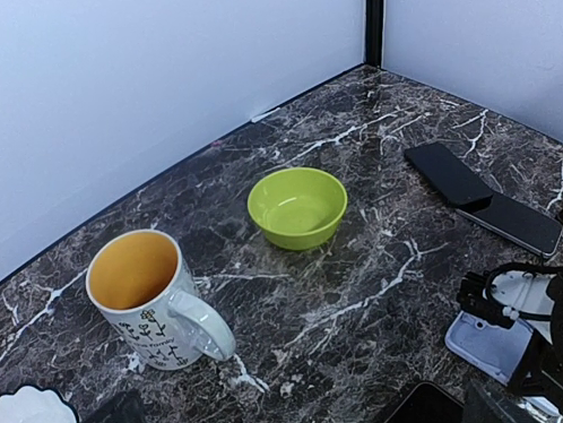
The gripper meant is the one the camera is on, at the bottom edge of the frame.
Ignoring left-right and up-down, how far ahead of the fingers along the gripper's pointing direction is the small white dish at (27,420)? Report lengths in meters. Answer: 0.115 meters from the fingertips.
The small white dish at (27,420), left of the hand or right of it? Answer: I'd say left.
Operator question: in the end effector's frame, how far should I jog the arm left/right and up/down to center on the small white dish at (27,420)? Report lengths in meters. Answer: Move the gripper 0.279 meters left and 0.228 meters down.
